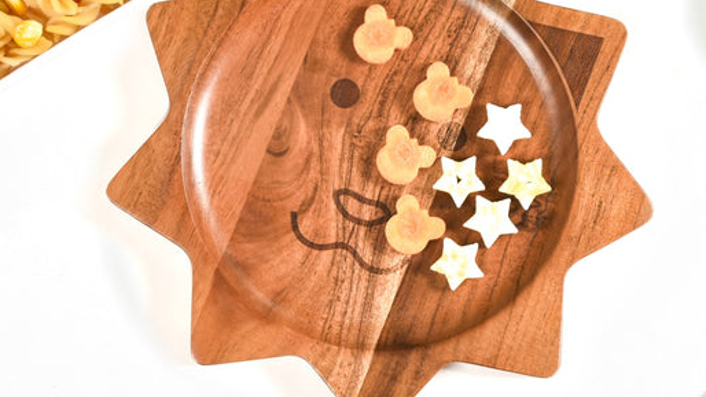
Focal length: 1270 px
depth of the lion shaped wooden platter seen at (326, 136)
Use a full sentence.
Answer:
From where the picture was taken, the lion shaped wooden platter seen at (326, 136) is about 683 millimeters away.
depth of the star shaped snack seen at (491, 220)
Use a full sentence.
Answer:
From where the picture was taken, the star shaped snack seen at (491, 220) is about 675 millimeters away.
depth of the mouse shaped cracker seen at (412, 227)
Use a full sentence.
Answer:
From where the picture was taken, the mouse shaped cracker seen at (412, 227) is about 674 millimeters away.
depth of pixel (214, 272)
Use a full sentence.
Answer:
From where the picture was taken, pixel (214, 272) is about 670 millimeters away.
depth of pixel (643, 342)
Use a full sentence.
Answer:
From where the picture was taken, pixel (643, 342) is about 706 millimeters away.
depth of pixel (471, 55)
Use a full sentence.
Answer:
From where the picture was taken, pixel (471, 55) is about 690 millimeters away.
